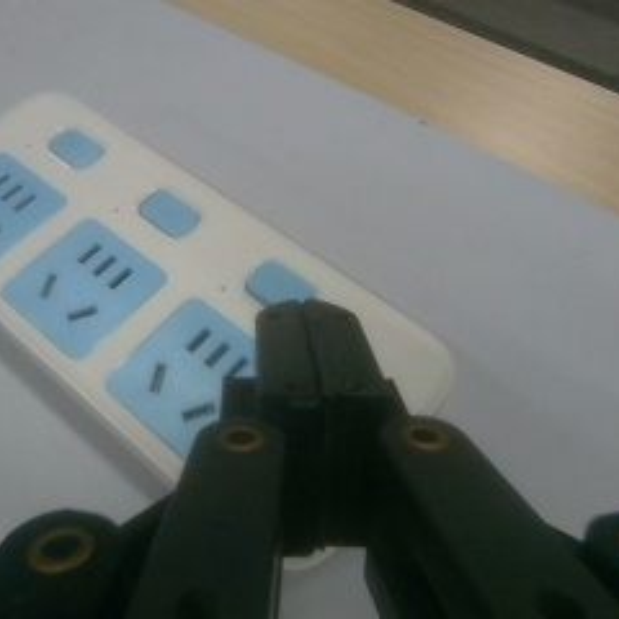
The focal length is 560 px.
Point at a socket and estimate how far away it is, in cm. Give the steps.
Location: (176, 370)
Edge pixels: (140, 422), (232, 320)
Span in the image = √((232 - 140)² + (422 - 320)²) = 137 px
True span ≈ 3.5 cm
Distance from the camera = focal length × true span / span in the image = 560 × 3.5 / 137 = 14.3 cm
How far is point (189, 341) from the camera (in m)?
0.145
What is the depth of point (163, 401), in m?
0.137
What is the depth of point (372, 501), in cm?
7.7
